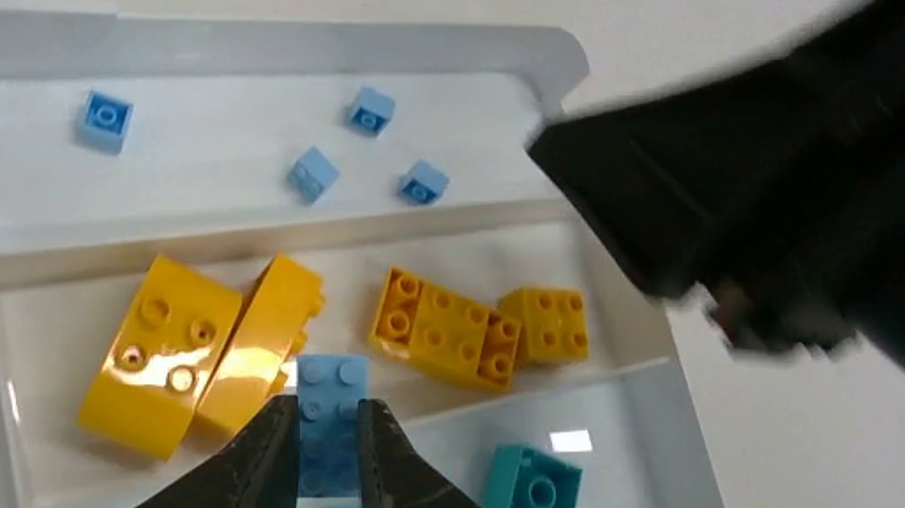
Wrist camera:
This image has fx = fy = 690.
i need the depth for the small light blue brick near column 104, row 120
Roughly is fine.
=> Somewhere near 26 cm.
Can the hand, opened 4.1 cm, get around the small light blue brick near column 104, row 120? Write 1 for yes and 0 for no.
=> 1
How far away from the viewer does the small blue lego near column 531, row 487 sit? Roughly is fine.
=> Approximately 28 cm.
